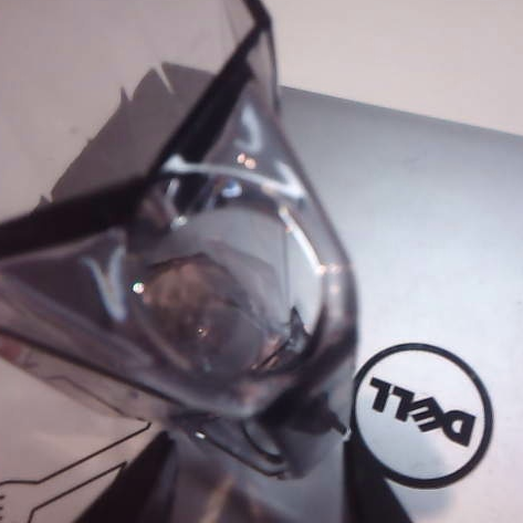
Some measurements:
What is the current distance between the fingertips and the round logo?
Approximately 6.4cm.
